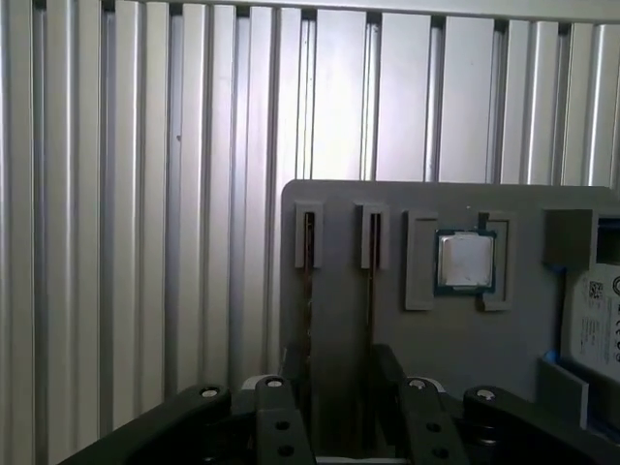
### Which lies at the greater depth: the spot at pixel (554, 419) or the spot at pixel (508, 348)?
Looks like the spot at pixel (508, 348).

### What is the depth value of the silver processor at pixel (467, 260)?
Looks like 21.8 cm.

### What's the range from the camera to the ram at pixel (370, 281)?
Its depth is about 22.4 cm.

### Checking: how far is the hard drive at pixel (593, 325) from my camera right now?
I'd say 20.5 cm.

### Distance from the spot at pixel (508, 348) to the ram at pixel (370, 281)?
Close to 9.7 cm.

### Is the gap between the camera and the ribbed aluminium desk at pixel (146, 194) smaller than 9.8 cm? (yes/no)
no

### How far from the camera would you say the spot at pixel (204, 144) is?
The depth is 23.1 cm.

